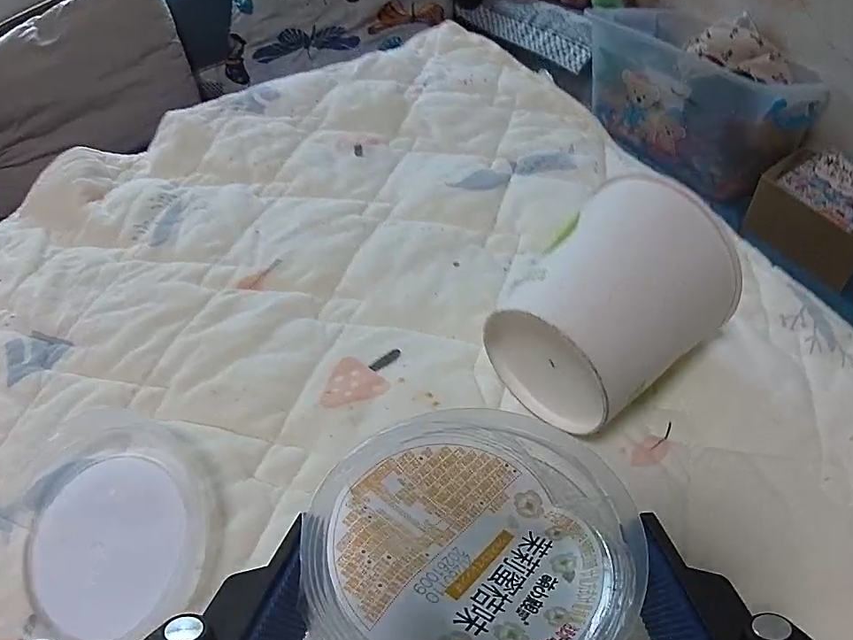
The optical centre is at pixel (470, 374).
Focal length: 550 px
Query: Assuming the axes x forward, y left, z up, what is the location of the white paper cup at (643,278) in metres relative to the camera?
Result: 0.170, -0.056, 0.034
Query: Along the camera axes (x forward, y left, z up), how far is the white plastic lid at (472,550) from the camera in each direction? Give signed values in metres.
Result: 0.105, 0.000, -0.033
